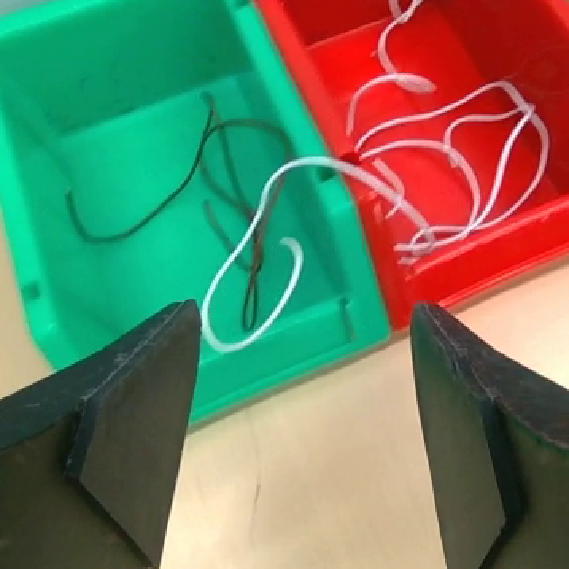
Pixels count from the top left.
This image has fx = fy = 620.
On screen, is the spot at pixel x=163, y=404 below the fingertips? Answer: yes
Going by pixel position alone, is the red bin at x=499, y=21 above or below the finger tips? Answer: above
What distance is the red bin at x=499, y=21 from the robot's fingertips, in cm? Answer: roughly 20.9 cm
